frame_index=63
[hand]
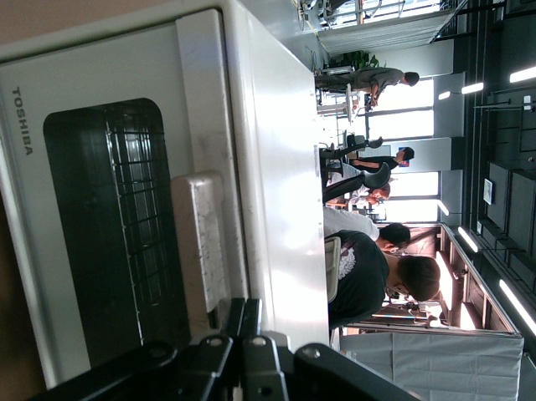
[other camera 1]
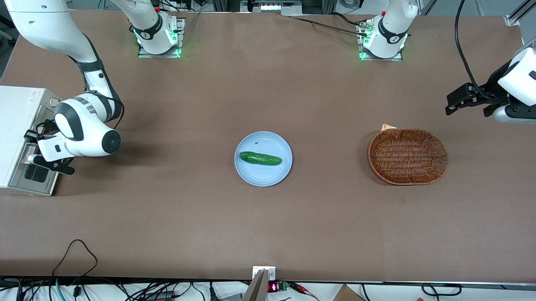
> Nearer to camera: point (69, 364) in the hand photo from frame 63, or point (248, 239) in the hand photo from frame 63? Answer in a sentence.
Between point (69, 364) in the hand photo from frame 63 and point (248, 239) in the hand photo from frame 63, the one that comes first in depth is point (248, 239) in the hand photo from frame 63.
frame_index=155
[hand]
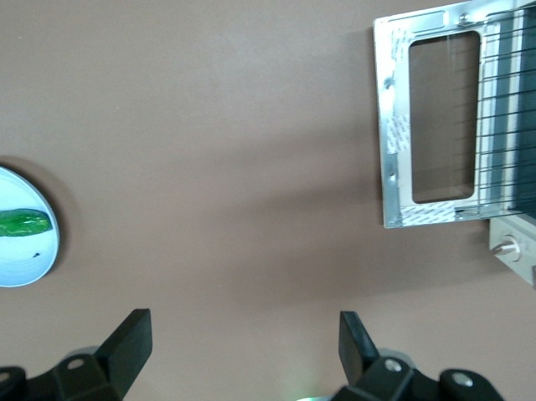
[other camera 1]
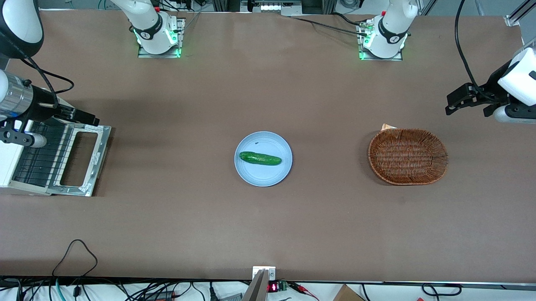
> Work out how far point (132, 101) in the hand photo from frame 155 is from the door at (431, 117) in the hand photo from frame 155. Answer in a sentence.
The door at (431, 117) in the hand photo from frame 155 lies at a distance from point (132, 101) in the hand photo from frame 155 of about 445 mm.
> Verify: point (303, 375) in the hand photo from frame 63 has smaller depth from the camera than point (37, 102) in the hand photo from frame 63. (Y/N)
Y.
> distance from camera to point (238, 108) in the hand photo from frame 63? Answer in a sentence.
The estimated depth of point (238, 108) in the hand photo from frame 63 from the camera is 154 mm.
